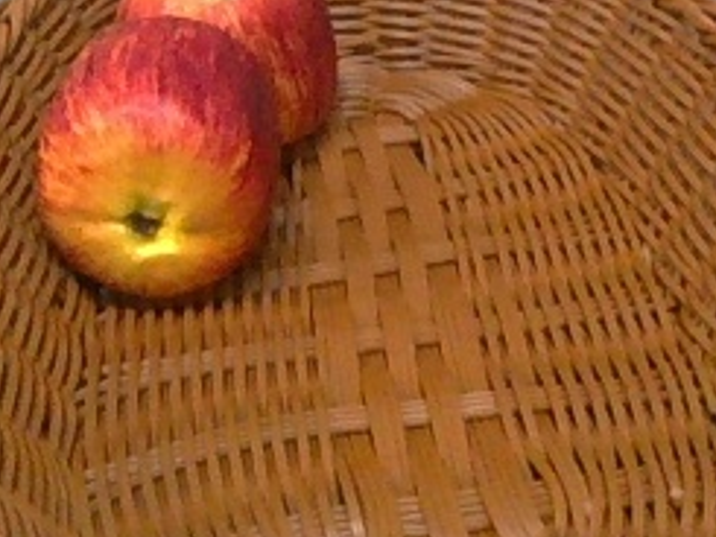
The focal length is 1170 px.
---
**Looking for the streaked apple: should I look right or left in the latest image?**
left

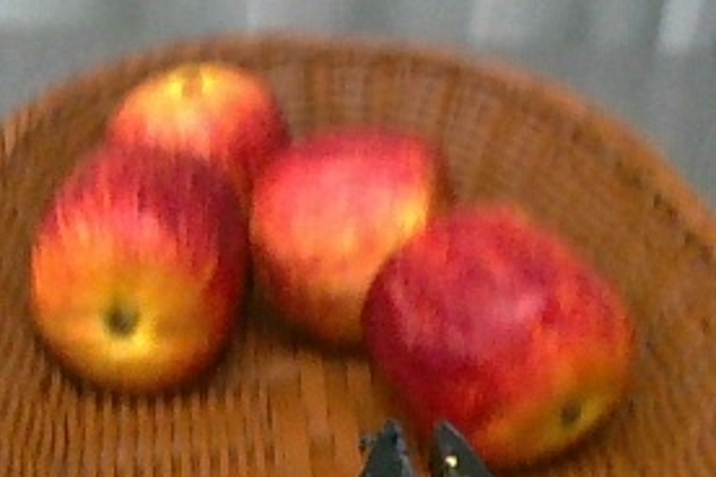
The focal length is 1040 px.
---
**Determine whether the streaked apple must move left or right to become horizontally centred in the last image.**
left

